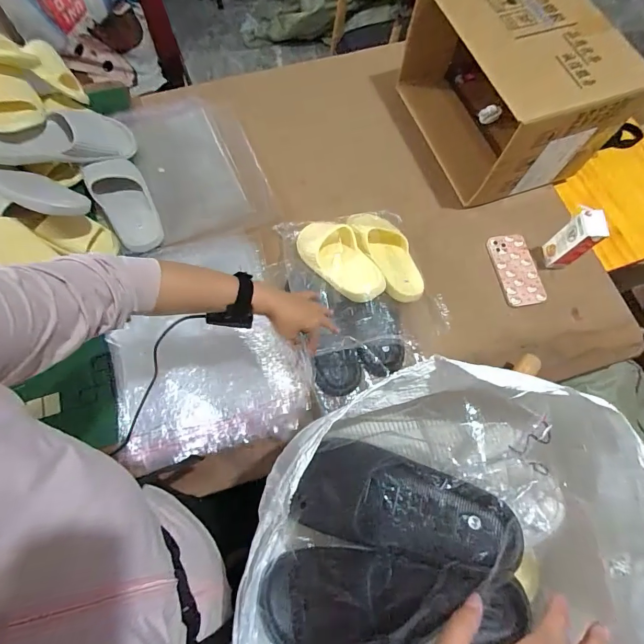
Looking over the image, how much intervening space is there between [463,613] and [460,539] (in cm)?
12.0

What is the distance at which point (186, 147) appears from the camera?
0.86m

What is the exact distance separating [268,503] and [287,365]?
33.6cm

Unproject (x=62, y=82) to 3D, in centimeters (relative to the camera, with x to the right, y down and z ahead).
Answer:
(-54.7, -50.5, 79.3)

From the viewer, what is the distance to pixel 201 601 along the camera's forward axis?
37.5cm

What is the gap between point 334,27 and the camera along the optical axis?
1691 mm

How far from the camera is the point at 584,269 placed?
79.5 centimetres

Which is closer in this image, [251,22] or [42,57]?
[42,57]

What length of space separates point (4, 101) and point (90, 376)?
0.54 meters

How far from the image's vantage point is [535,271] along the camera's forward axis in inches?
30.25

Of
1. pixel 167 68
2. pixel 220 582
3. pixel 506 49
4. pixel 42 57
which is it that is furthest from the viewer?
pixel 167 68

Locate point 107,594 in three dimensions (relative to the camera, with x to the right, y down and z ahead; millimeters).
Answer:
(-127, 161, 222)

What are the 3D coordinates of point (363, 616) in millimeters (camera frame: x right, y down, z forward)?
(40, 282, 360)

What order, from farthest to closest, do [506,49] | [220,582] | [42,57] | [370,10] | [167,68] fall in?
1. [370,10]
2. [167,68]
3. [42,57]
4. [506,49]
5. [220,582]

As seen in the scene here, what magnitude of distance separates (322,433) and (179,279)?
0.26 meters

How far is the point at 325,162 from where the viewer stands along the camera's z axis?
824 millimetres

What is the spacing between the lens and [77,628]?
201 mm

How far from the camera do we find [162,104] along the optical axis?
886mm

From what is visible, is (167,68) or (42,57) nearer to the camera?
(42,57)

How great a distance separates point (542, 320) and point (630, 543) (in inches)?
17.31

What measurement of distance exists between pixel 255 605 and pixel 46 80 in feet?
3.35

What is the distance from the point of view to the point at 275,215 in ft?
2.68

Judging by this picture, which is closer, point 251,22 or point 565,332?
point 565,332
